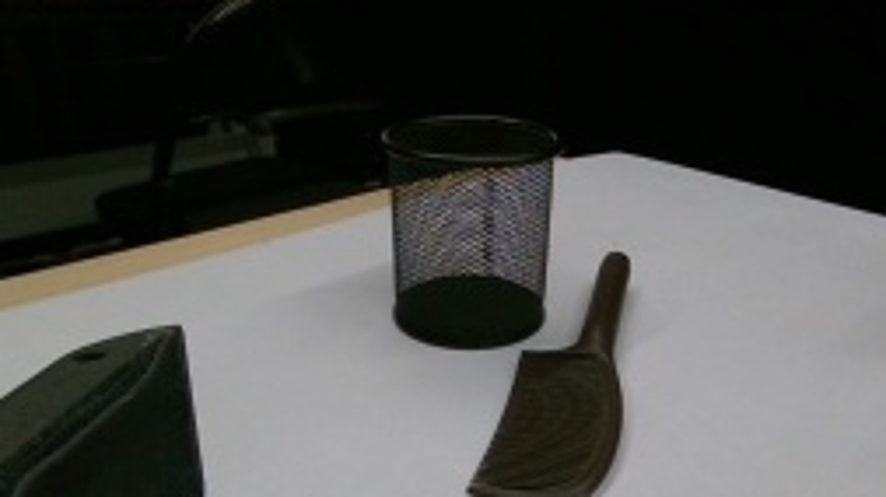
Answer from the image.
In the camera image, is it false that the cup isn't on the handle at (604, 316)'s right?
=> no
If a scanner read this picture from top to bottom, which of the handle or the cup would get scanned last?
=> the handle
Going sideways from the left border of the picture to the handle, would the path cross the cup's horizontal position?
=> yes
